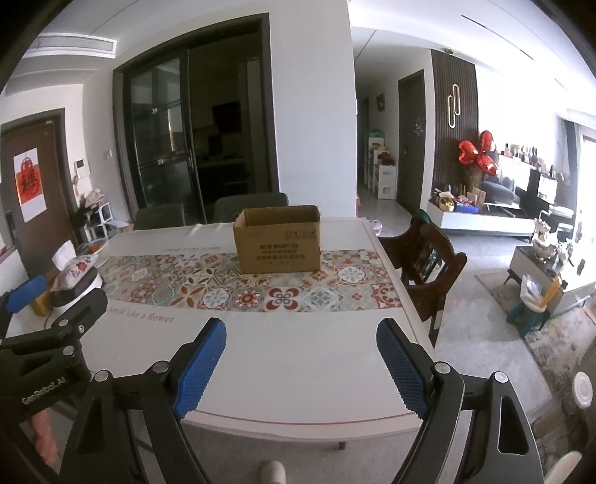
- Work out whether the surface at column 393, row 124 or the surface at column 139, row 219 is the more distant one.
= surface at column 393, row 124
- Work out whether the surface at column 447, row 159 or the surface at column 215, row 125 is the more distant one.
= surface at column 447, row 159
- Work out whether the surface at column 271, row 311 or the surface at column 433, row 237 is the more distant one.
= surface at column 433, row 237
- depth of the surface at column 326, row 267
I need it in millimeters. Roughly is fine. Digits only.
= 674
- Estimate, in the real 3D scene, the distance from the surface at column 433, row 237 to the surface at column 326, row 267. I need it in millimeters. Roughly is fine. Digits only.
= 413
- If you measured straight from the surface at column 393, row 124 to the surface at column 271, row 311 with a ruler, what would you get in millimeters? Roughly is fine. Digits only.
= 3942
